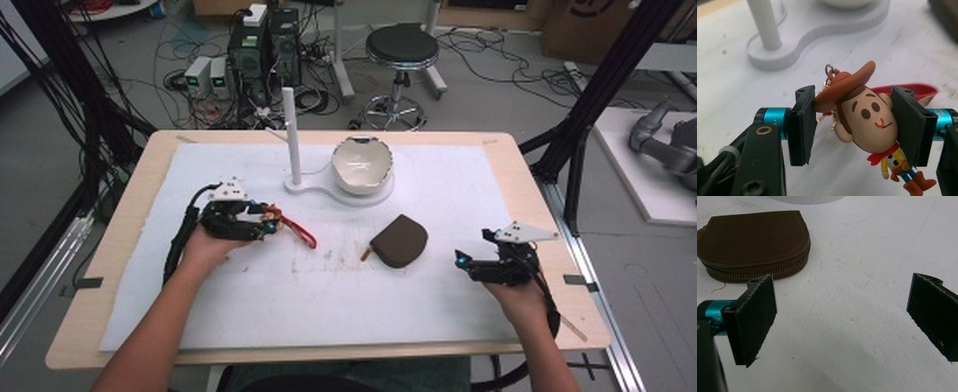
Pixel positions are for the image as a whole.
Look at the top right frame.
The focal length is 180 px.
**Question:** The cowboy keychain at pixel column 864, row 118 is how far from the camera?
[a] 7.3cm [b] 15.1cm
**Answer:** [a]

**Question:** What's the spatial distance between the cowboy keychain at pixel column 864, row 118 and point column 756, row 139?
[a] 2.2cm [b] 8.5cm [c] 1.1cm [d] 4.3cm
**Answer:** [d]

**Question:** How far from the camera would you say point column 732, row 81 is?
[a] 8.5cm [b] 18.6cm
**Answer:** [b]

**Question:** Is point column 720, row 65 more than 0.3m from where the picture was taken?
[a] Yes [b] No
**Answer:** [b]

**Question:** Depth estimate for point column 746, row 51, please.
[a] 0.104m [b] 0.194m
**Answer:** [b]

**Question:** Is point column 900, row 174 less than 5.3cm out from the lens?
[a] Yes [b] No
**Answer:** [b]

